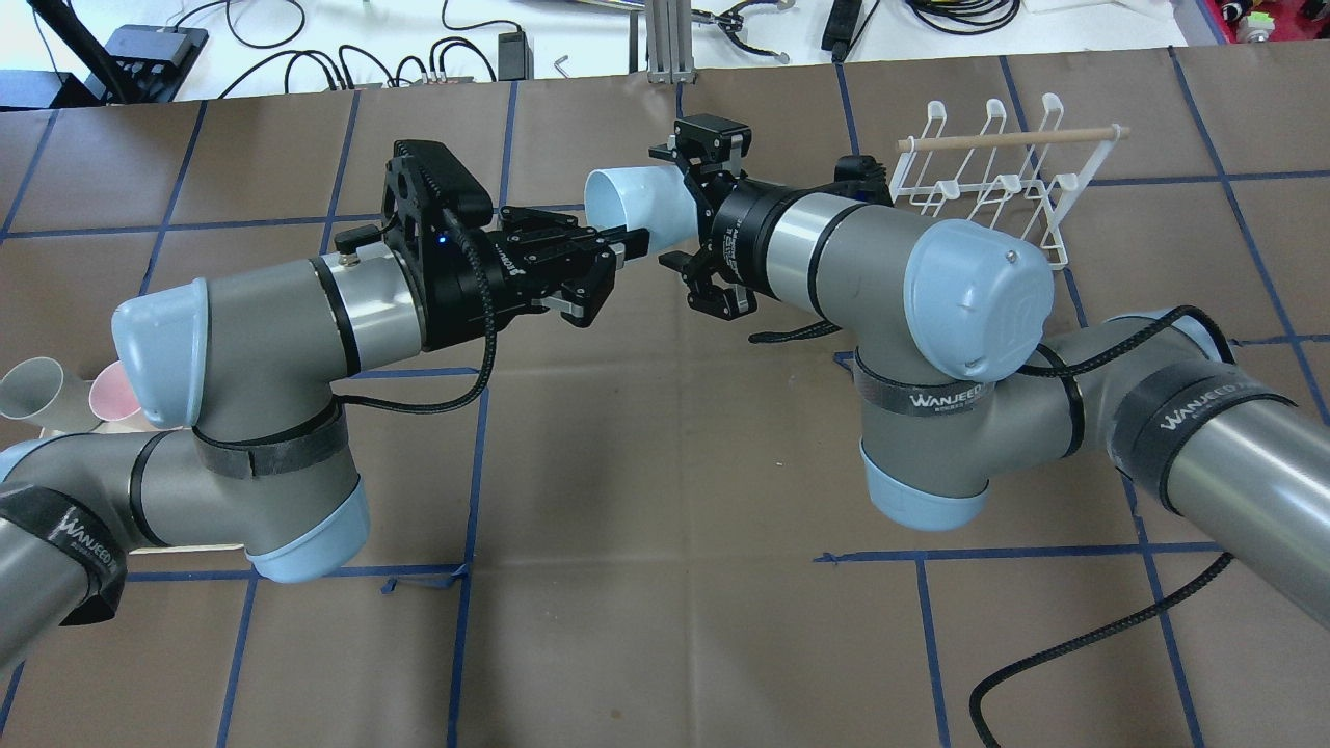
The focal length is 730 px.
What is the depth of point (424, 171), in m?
0.413
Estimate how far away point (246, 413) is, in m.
0.406
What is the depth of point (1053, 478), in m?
0.802
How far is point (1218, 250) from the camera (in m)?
0.907
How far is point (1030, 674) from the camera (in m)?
0.727
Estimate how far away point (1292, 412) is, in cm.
35.4
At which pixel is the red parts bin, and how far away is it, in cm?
(1293, 20), 114.2 cm
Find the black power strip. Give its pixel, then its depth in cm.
(841, 21), 121.3 cm
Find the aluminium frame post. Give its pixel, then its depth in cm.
(668, 46), 100.6 cm
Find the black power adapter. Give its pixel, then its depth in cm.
(514, 57), 120.5 cm
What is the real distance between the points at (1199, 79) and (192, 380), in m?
1.264
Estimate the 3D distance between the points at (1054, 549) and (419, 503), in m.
0.698
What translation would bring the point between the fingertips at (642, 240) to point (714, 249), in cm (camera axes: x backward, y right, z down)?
6.0, 5.2, 1.8
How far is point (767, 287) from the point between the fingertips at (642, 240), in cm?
13.4
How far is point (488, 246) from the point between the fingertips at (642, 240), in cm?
13.6
